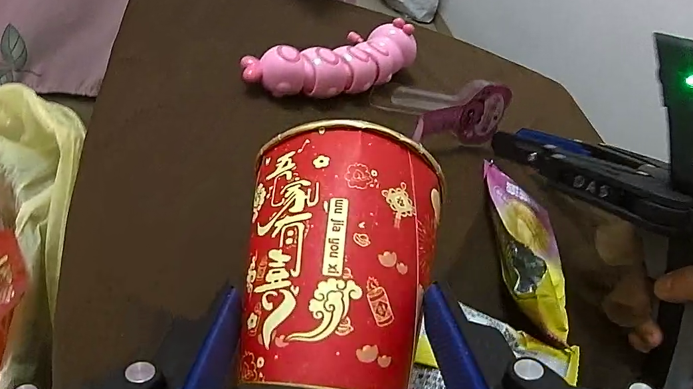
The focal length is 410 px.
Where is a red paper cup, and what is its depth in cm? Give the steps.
Location: (347, 198)
Opposite edges: (249, 252), (428, 278)
Size in pixels = sqrt((428 - 249)**2 + (278 - 252)**2) = 181 px
Actual size ~ 5.4 cm
Distance from the camera = focal length * actual size / size in pixels = 410 * 5.4 / 181 = 12.2 cm
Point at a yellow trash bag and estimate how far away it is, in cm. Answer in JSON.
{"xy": [19, 141], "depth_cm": 17.2}
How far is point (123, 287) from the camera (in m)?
0.13
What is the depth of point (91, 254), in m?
0.14
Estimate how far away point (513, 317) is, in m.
0.20
